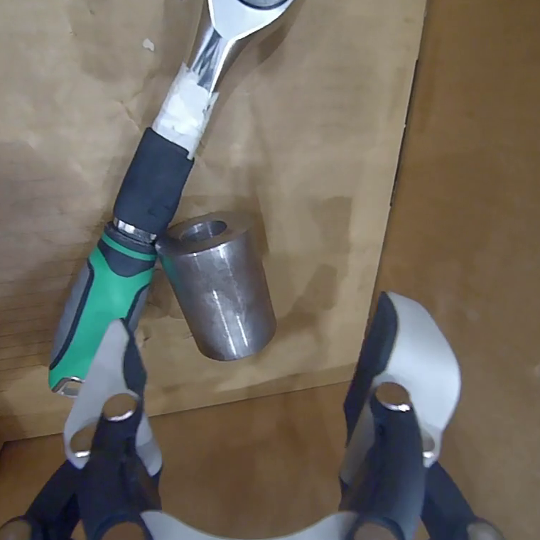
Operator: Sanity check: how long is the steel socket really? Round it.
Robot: Approximately 6 cm
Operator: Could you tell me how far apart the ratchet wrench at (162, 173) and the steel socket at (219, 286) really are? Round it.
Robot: Approximately 5 cm
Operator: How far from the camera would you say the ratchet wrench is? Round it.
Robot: Approximately 12 cm
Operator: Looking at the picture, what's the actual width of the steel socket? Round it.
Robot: Approximately 4 cm
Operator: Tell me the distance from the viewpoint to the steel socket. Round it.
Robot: Approximately 13 cm
